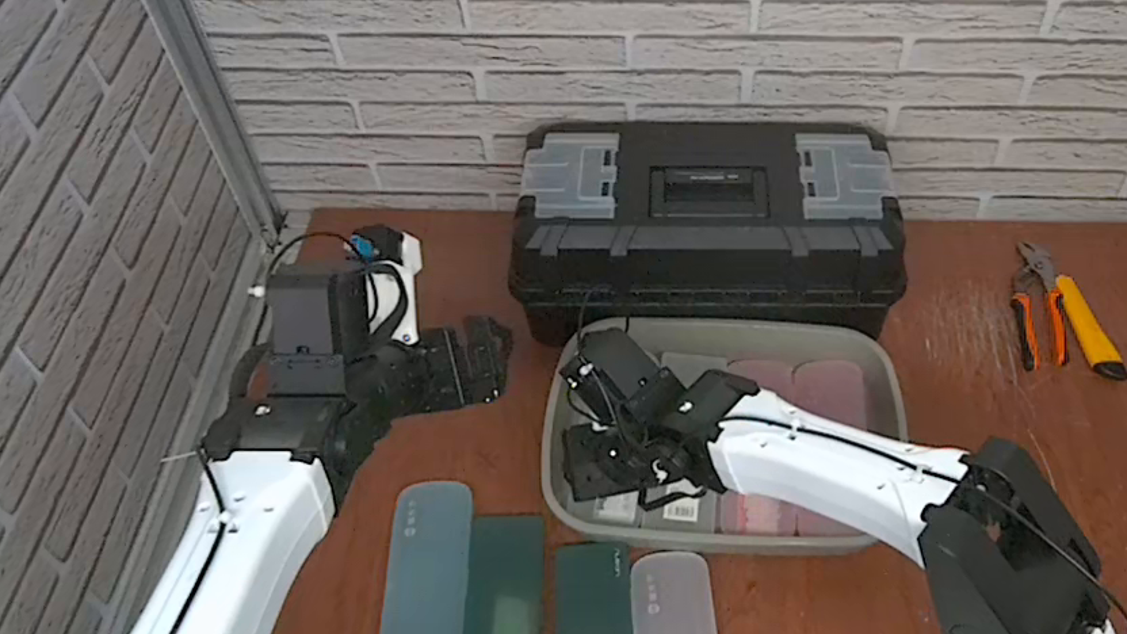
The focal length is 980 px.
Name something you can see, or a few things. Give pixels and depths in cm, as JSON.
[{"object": "orange handled pliers", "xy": [1040, 270], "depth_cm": 118.5}, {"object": "yellow utility knife", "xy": [1104, 359], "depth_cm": 109.1}, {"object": "grey-blue pencil case", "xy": [424, 600], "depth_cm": 90.6}, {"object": "black plastic toolbox", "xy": [631, 221], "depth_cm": 98.7}]
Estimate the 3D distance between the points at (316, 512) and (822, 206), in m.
0.61
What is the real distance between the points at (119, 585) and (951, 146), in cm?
102.3
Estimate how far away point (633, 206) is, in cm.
99.6
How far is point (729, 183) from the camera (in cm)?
102.5
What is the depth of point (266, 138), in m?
1.18
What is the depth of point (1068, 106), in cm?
114.1
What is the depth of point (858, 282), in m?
1.01
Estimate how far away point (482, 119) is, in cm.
115.5
